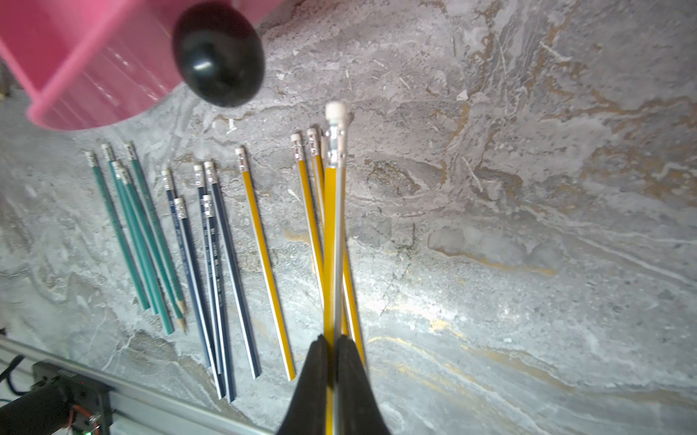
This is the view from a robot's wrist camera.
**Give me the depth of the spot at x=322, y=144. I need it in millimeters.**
184 millimeters.

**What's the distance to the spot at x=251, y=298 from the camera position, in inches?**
8.8 inches or so.

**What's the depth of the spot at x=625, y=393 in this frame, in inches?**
Its depth is about 5.3 inches.

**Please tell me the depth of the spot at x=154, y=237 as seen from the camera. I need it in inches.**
The spot at x=154, y=237 sits about 10.3 inches away.

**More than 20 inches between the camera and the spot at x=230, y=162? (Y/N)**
N

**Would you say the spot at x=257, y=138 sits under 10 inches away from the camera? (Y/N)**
Y

